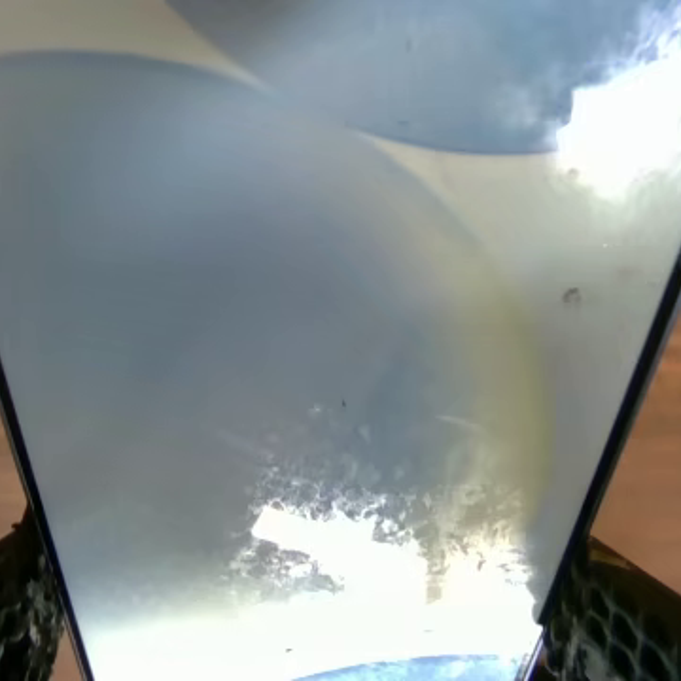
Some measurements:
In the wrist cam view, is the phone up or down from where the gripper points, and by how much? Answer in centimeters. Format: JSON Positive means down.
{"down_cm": -5.7}
